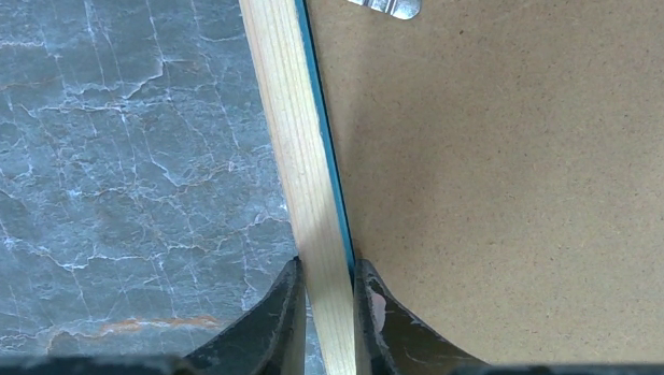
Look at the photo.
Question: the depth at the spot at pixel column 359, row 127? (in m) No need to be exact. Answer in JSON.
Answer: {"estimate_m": 0.15}

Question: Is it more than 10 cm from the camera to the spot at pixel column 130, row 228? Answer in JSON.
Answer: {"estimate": true}

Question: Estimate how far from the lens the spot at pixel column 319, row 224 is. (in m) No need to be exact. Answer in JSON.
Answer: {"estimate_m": 0.15}

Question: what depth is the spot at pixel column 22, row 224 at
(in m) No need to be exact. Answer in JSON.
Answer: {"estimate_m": 0.18}

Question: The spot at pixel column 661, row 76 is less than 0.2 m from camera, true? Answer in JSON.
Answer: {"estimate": true}

